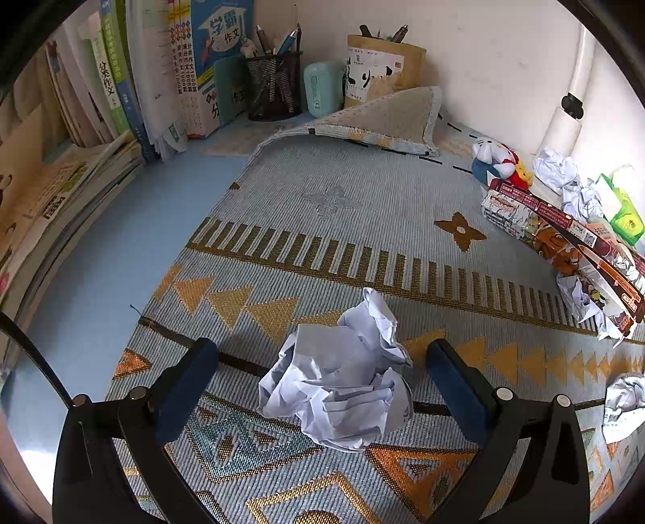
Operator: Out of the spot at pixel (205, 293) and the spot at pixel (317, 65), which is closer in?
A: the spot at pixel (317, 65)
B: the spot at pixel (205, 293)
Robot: B
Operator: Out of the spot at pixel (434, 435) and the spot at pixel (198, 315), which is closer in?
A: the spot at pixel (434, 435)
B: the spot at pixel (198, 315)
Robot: A
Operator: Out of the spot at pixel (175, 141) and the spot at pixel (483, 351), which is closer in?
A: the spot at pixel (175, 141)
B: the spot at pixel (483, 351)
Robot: B
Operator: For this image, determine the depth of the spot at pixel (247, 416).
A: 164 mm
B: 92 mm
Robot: B
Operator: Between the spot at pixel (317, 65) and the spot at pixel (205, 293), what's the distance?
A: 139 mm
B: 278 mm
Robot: B
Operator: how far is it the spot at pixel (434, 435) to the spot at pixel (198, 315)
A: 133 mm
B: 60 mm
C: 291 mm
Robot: A
